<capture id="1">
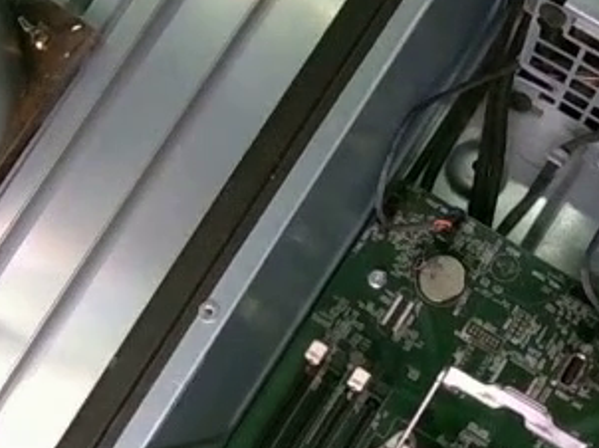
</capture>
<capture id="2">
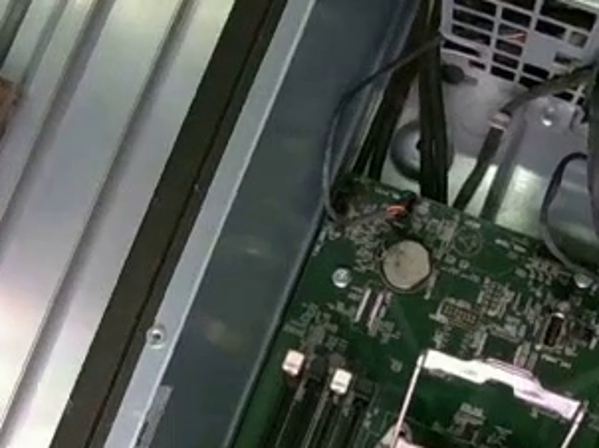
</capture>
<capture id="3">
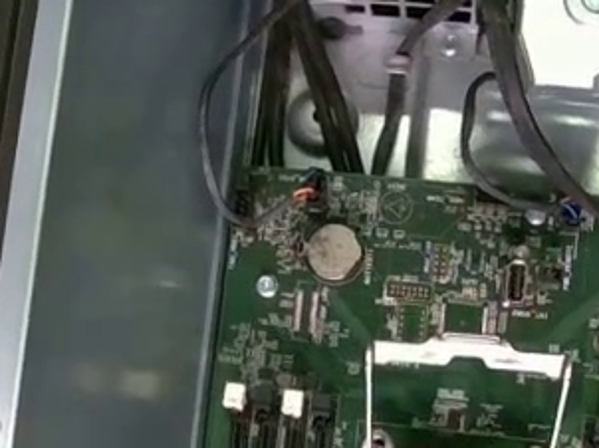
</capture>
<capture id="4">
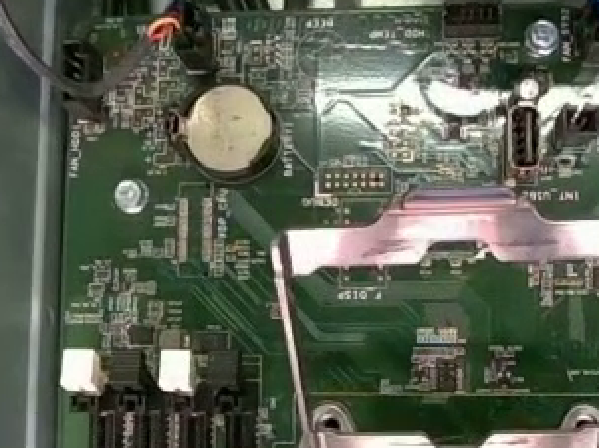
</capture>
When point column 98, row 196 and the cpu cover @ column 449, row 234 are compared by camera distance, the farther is point column 98, row 196.
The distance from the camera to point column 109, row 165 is 19.1cm.
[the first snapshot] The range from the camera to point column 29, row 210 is 39.4cm.
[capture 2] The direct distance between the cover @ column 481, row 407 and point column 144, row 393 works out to 17.3cm.
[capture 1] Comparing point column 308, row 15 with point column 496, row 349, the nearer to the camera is point column 496, row 349.
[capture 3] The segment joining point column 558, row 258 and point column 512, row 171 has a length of 4.0cm.
